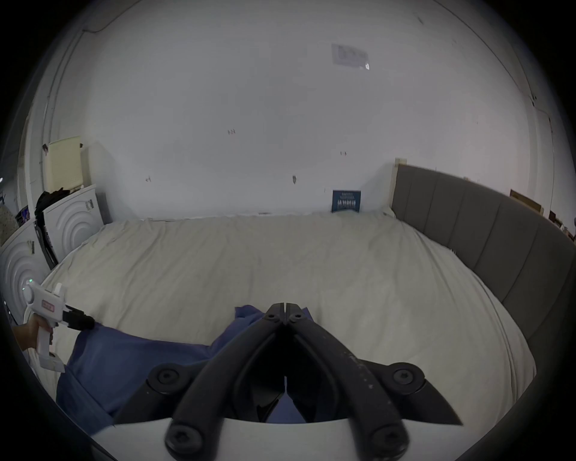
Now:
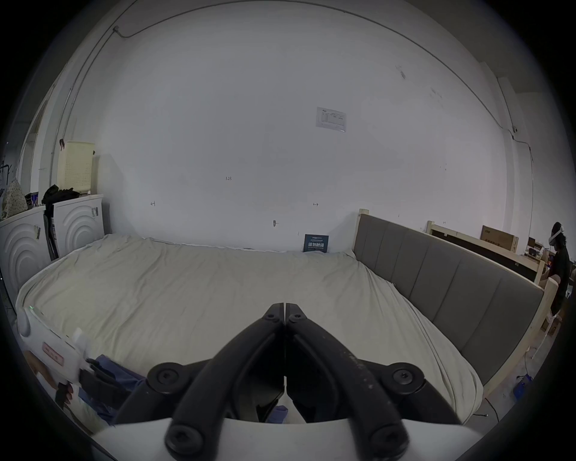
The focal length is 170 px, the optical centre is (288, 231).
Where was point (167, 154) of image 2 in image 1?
[156, 120]
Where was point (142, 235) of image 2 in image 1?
[142, 217]
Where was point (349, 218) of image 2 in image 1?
[384, 169]
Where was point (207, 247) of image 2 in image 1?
[214, 218]
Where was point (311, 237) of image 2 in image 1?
[340, 194]
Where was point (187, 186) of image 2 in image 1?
[183, 150]
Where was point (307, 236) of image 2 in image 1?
[335, 192]
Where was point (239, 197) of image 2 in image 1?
[247, 153]
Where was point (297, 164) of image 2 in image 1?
[315, 105]
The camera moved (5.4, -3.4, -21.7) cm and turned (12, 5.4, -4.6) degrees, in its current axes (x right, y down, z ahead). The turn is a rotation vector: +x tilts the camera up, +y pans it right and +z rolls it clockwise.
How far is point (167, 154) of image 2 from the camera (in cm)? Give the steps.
In image 1: (156, 120)
Lens distortion: too large to triangulate
Depth by eye ~ 97.0 cm
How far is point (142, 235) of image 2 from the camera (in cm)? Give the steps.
In image 1: (142, 217)
Lens distortion: too large to triangulate
Depth by eye ~ 108.4 cm
